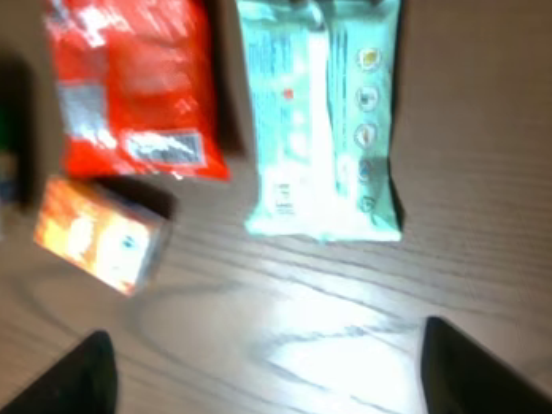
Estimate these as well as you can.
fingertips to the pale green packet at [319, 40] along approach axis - 18.8 cm
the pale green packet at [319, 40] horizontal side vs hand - right
